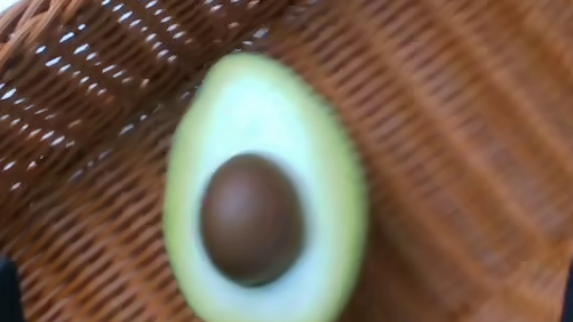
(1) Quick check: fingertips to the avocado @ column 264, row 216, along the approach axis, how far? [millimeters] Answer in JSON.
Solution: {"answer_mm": 60}
